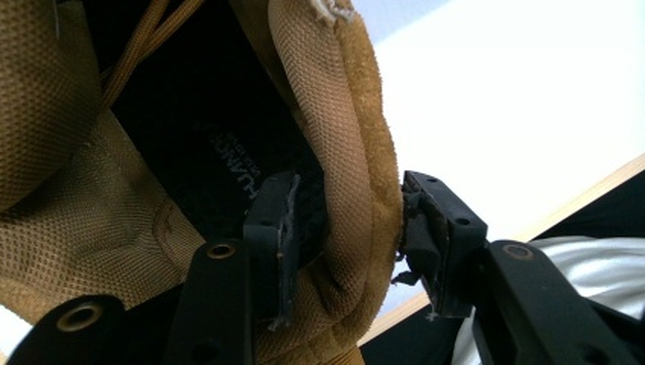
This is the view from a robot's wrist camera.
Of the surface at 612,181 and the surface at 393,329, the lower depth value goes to the surface at 612,181.
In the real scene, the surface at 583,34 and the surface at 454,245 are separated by 0.241 m, point to point.
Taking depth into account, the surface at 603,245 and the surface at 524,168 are 0.164 m apart.
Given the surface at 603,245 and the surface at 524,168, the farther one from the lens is the surface at 603,245.
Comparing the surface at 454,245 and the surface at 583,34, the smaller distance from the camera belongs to the surface at 454,245.
